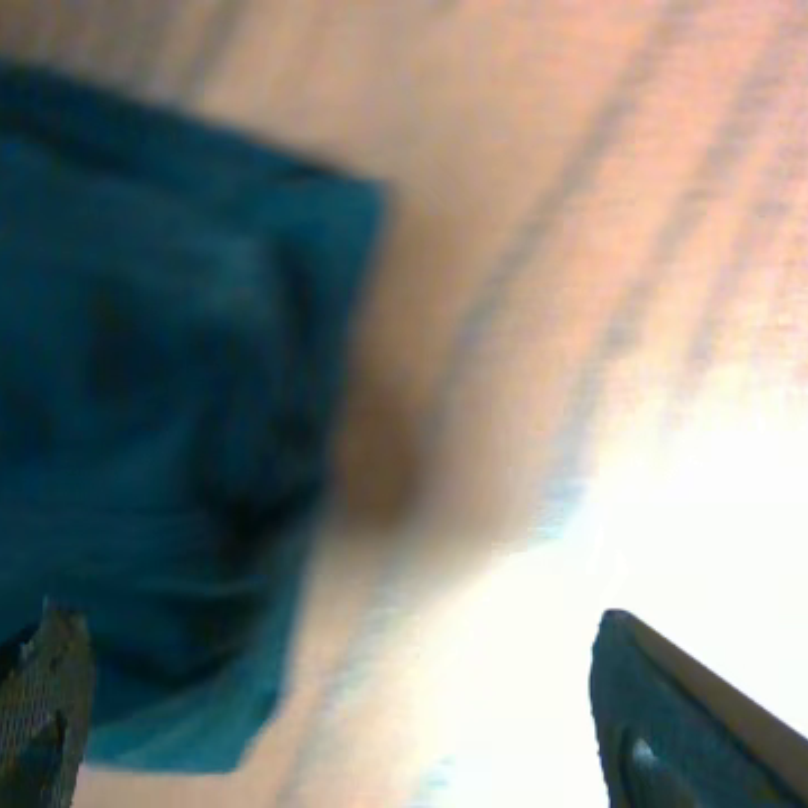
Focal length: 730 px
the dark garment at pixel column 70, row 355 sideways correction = 4 cm left
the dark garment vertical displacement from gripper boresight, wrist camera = 3 cm up
